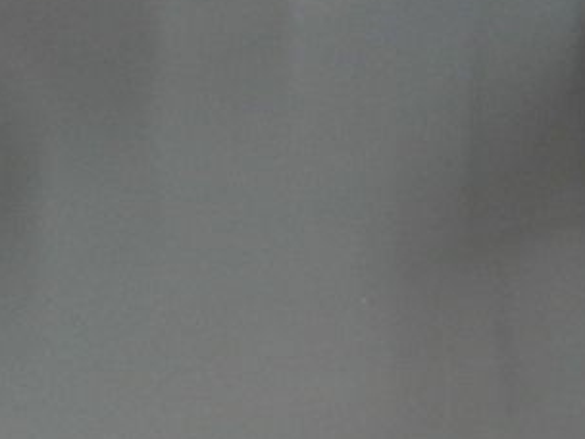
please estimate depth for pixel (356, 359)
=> It's about 354 mm away.
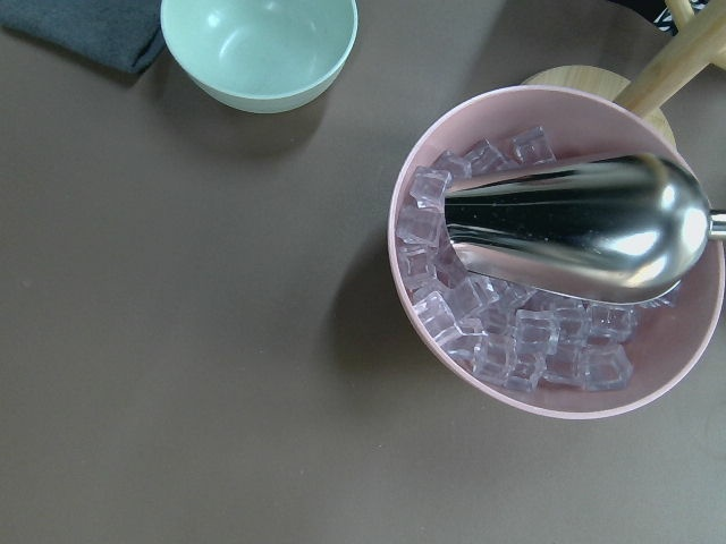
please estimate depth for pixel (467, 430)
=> It's about 362 mm away.
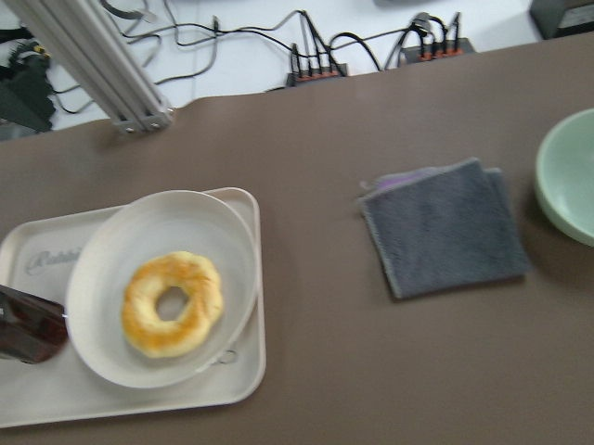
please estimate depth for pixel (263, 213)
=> It's about 464 mm away.
